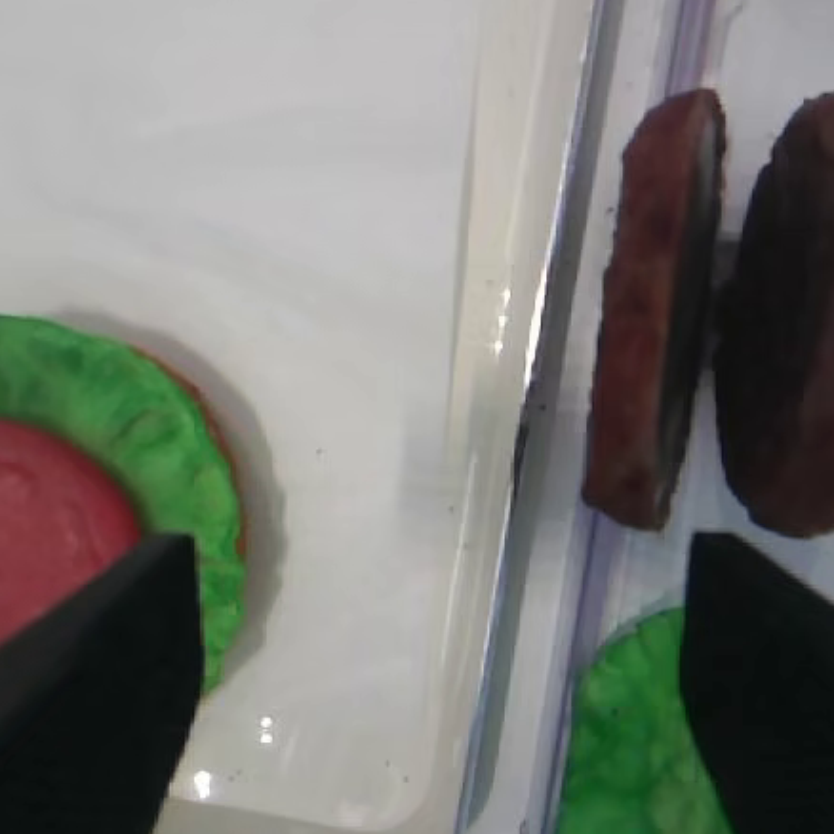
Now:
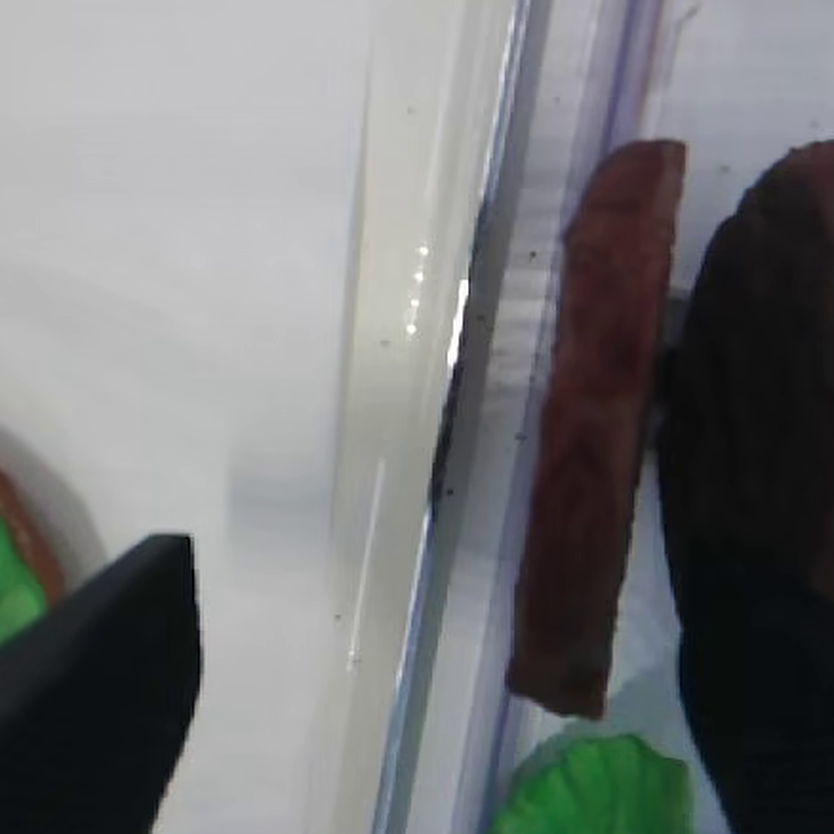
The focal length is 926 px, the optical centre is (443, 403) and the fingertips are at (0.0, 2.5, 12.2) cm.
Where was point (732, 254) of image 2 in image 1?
[767, 190]
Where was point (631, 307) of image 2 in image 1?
[667, 195]
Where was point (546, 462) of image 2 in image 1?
[607, 310]
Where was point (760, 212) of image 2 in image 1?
[785, 152]
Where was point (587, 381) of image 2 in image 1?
[635, 249]
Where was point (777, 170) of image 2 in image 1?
[795, 117]
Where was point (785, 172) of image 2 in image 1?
[800, 116]
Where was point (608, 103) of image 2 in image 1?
[670, 85]
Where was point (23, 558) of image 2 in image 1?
[216, 444]
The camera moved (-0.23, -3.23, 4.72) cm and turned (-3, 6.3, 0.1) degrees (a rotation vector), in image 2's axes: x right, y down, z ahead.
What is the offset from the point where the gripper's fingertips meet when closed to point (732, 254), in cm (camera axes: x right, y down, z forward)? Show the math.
In image 1: (767, 190)
Lens distortion: small
Corrected for the turn = (767, 190) rotated by (3, -6.3, -0.1) degrees = (660, 145)
Disparity in y = 145 - 254 = -109 px
Pixels from centre = 145 - 403 = -258 px
Depth = (focal length * move down - pixels from centre * move ahead) / disparity = (926 * (-3.23) - (-258) * 4.72) / (-109) = (-2990.98 - (-1217.76)) / (-109) = -1773.22 / (-109) = 16.3 cm
Right of the camera = (x - centre x) * depth / focal length = (732 - 443) * 16.3 / 926 = 5.1 cm
Down from the camera = (y - centre y) * depth / focal length = (254 - 403) * 16.3 / 926 = -2.6 cm
From the fingertips = (right, down, depth) - fingertips = (5.1, -2.6, 16.3) - (0.0, 2.5, 12.2) = (5.1, -5.1, 4.1) cm
Between the fingers? no
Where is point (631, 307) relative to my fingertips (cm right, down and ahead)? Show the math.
In image 1: (667, 195)
Lens distortion: small
Corrected for the turn = (667, 195) rotated by (3, -6.3, -0.1) degrees = (563, 148)
Disparity in y = 148 - 307 = -159 px
Pixels from centre = 148 - 403 = -255 px
Depth = (focal length * move down - pixels from centre * move ahead) / disparity = (926 * (-3.23) - (-255) * 4.72) / (-159) = (-2990.98 - (-1203.6)) / (-159) = -1787.38 / (-159) = 11.2 cm
Right of the camera = (x - centre x) * depth / focal length = (631 - 443) * 11.2 / 926 = 2.3 cm
Down from the camera = (y - centre y) * depth / focal length = (307 - 403) * 11.2 / 926 = -1.2 cm
From the fingertips = (right, down, depth) - fingertips = (2.3, -1.2, 11.2) - (0.0, 2.5, 12.2) = (2.3, -3.7, -1.0) cm
Between the fingers? no
